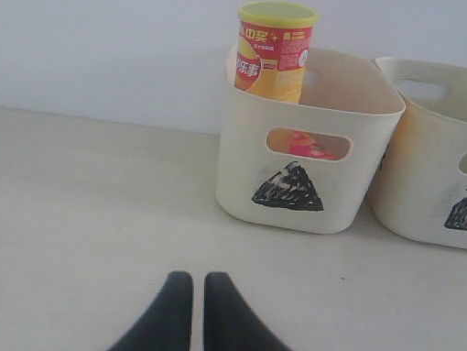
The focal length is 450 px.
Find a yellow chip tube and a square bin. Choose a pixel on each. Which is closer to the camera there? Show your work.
Yellow chip tube: pixel (272, 55), depth ≈ 39.7 cm
Square bin: pixel (417, 174), depth ≈ 46.1 cm
Comparison: 39.7 < 46.1
Answer: yellow chip tube
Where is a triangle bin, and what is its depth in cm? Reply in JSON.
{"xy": [239, 156], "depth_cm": 44.7}
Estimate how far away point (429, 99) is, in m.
0.637
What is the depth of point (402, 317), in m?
0.397
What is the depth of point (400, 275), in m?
0.447
